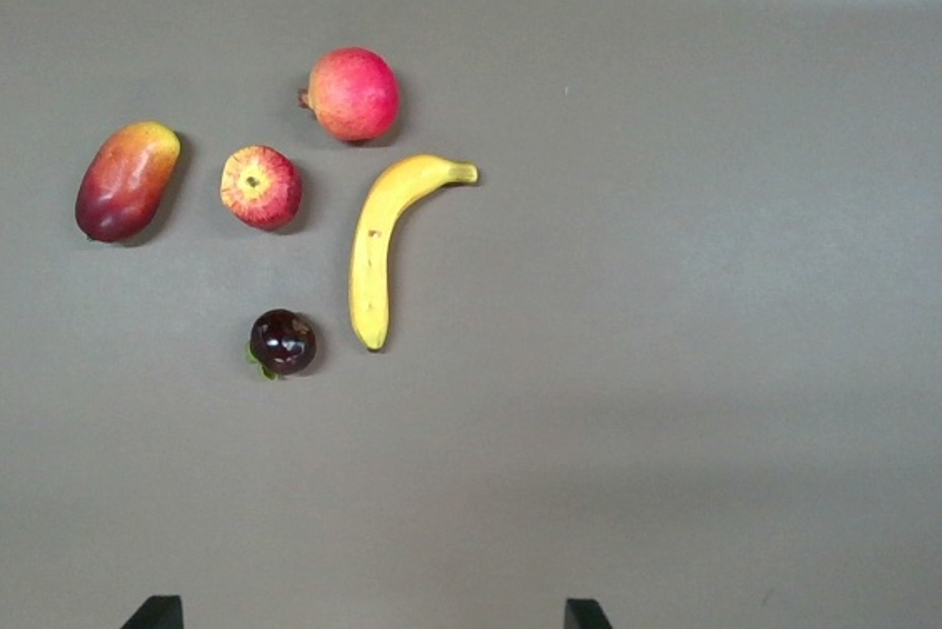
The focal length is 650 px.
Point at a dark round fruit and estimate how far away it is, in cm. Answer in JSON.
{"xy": [284, 337], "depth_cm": 58.0}
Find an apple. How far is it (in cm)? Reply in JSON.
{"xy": [262, 179], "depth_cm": 55.5}
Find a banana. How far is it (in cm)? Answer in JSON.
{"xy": [410, 179], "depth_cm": 57.8}
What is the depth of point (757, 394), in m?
0.619
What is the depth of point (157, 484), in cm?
64.7
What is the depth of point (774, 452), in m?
0.624
